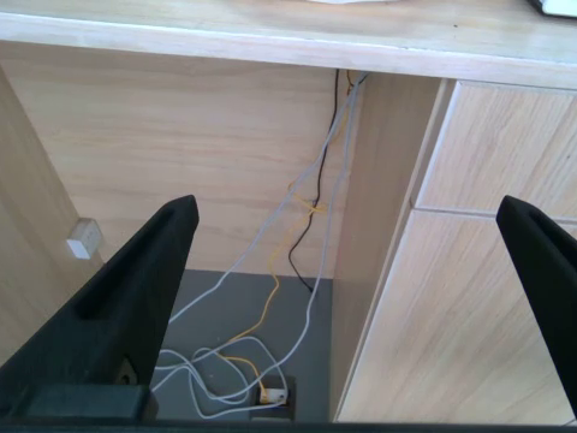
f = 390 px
Is the camera more than 50 cm away from the spot at pixel (464, 40)? (Y/N)

N.

Which is closer: the spot at pixel (150, 161), the spot at pixel (237, 324)? Tell me briefly.

The spot at pixel (150, 161) is closest.

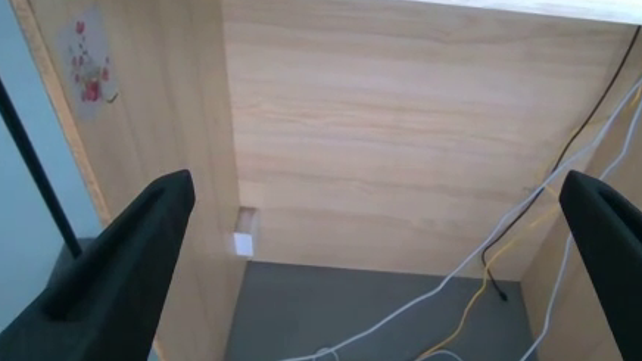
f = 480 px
Is the camera more than 200 cm away from the spot at pixel (429, 21)? (Y/N)

N.

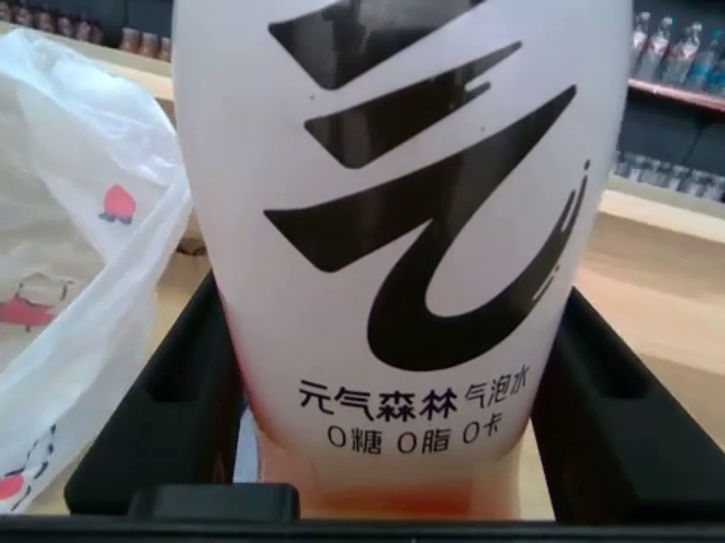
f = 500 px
Is the camera more than 20 cm away from the spot at pixel (20, 257)? (Y/N)

Y.

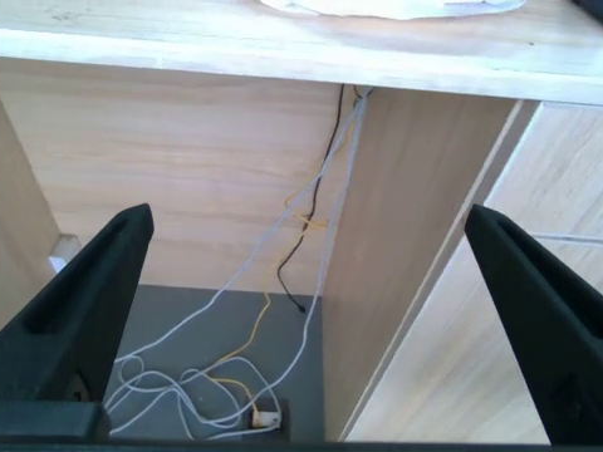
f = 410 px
Is the camera more than 210 cm away from the spot at pixel (303, 422)? (Y/N)

N.

